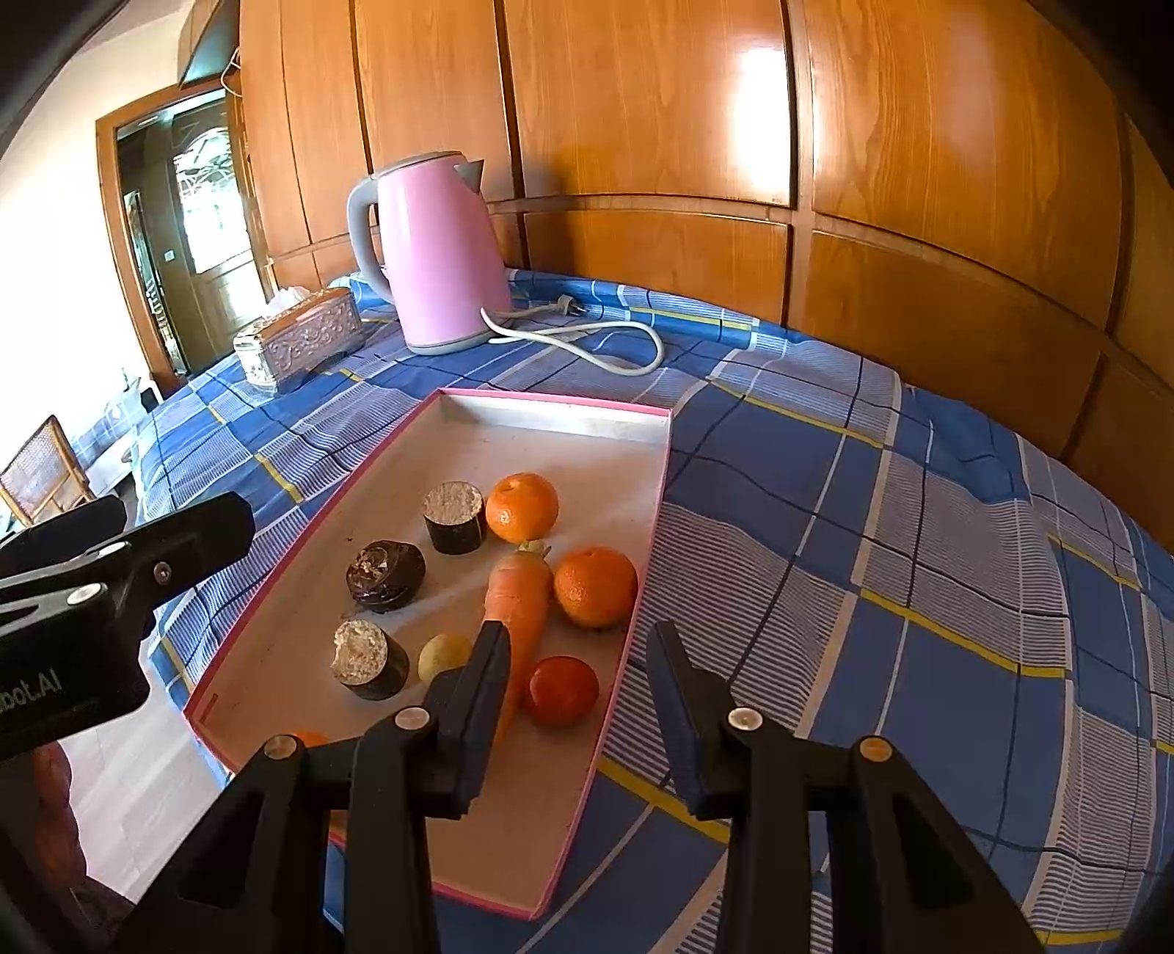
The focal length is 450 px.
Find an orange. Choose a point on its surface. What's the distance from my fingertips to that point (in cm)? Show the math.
Where the fingertips would meet: pixel (581, 636), depth ≈ 12.9 cm
Orange: pixel (596, 581), depth ≈ 19.5 cm
Forward = object depth − fingertip depth = 19.5 − 12.9 = 6.6 cm
Right of the fingertips ≈ 0.7 cm
Down from the fingertips ≈ -0.6 cm
Total distance = √(forward² + right² + down²) = √(6.6² + 0.7² + (-0.6)²) = 6.7 cm
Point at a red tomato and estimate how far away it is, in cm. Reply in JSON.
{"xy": [564, 687], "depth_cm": 16.6}
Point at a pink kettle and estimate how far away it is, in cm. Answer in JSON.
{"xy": [446, 273], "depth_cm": 43.9}
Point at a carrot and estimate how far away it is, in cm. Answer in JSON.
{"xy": [519, 581], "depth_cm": 20.1}
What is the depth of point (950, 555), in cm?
22.6
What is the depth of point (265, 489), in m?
0.323
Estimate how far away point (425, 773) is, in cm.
6.6
